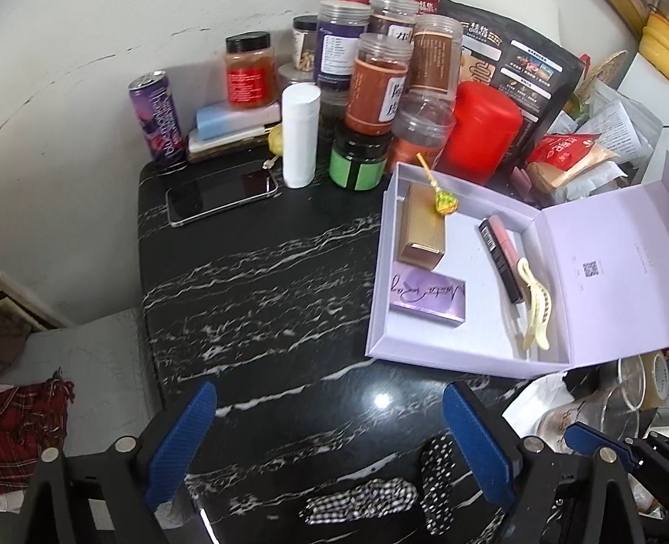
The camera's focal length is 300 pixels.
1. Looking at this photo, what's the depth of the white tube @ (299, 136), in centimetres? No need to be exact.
~31 cm
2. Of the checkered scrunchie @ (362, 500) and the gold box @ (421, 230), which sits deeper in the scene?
the gold box
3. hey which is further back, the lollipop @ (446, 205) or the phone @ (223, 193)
the phone
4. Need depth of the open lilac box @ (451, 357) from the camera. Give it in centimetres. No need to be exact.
~25 cm
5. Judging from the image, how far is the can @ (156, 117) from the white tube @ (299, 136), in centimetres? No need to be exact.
~20 cm
